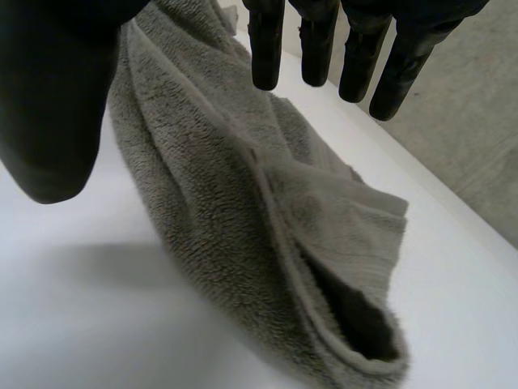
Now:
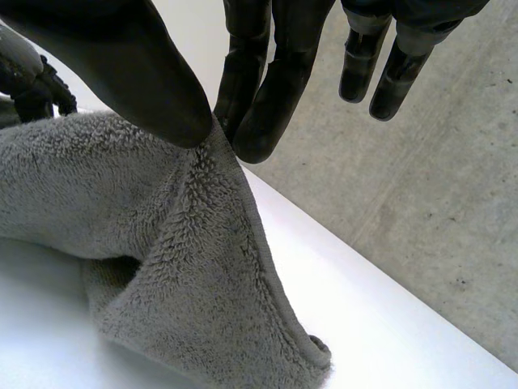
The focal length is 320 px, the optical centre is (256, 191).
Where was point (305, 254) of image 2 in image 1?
[409, 185]
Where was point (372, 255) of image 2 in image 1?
[481, 207]
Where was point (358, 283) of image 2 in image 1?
[465, 228]
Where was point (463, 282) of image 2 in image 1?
out of view
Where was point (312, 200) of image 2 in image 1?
[417, 136]
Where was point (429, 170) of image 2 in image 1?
out of view
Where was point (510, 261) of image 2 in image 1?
out of view
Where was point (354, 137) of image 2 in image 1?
[493, 64]
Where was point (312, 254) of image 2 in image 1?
[415, 187]
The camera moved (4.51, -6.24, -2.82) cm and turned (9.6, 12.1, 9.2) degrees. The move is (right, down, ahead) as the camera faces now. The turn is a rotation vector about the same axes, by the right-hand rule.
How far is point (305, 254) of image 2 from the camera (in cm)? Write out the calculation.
Match in image 1: (409, 185)
Lens distortion: small
Corrected for the turn = (409, 185) rotated by (-9.6, -12.1, -9.2) degrees = (335, 220)
Disparity in y = 220 - 254 = -34 px
Pixels from centre = 220 - 191 = 29 px
Depth = (focal length * move down - pixels from centre * move ahead) / disparity = (320 * (-6.24) - 29 * (-2.82)) / (-34) = (-1996.8 - (-81.78)) / (-34) = -1915.02 / (-34) = 56.3 cm
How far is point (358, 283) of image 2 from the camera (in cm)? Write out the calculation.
Match in image 1: (465, 228)
Lens distortion: small
Corrected for the turn = (465, 228) rotated by (-9.6, -12.1, -9.2) degrees = (390, 250)
Disparity in y = 250 - 283 = -33 px
Pixels from centre = 250 - 191 = 59 px
Depth = (focal length * move down - pixels from centre * move ahead) / disparity = (320 * (-6.24) - 59 * (-2.82)) / (-33) = (-1996.8 - (-166.38)) / (-33) = -1830.42 / (-33) = 55.5 cm
